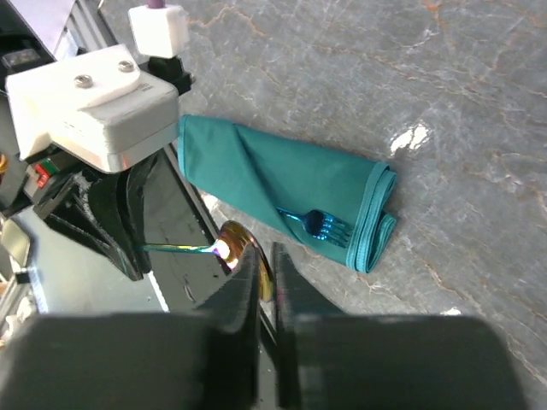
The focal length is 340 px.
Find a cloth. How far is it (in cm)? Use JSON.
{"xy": [259, 171], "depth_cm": 34.4}
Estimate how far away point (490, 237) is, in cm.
23.7
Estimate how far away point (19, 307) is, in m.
0.732
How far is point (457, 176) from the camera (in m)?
0.250
